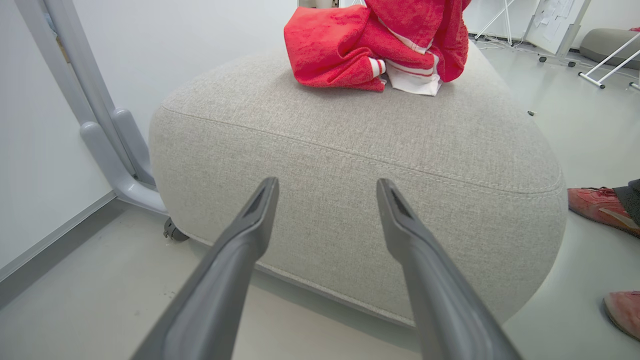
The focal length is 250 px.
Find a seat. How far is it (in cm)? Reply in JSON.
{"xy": [349, 140], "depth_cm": 25.8}
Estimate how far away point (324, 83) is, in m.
0.283
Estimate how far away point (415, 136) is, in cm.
25.3
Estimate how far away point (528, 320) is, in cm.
42.5
